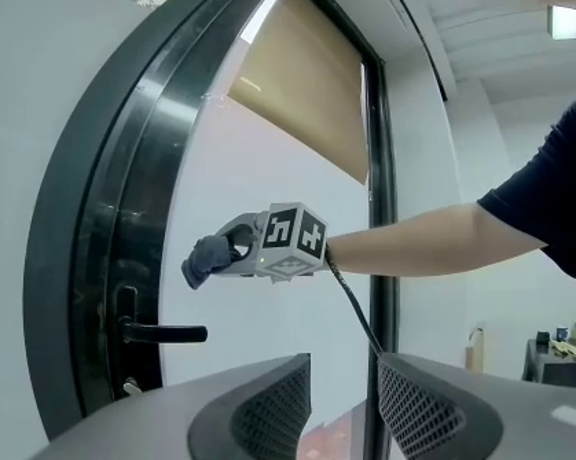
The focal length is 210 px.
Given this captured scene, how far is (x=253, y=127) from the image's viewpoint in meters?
0.49

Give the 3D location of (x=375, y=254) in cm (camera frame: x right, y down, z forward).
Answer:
(12.4, 3.4, 27.5)

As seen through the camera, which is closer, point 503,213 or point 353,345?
point 503,213

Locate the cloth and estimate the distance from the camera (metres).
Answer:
[209,258], 0.308 metres

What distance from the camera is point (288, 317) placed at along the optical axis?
1.537 ft

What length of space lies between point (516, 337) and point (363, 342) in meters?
0.85

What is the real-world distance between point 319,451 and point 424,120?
1.34 metres

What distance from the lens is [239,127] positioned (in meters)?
0.47

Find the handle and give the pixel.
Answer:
(162,332)

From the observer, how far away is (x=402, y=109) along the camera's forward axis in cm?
84.4

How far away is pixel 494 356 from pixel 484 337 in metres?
0.13

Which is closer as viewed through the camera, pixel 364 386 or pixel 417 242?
pixel 417 242

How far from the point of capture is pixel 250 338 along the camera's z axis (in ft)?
1.31

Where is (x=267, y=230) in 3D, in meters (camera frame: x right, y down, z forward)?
(-0.026, 0.000, 0.272)

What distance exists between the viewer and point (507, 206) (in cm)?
18.0

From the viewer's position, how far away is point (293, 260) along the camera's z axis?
0.785 feet

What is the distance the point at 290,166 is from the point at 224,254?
32.5cm

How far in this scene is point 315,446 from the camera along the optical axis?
41.0 centimetres

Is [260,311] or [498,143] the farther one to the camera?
[498,143]
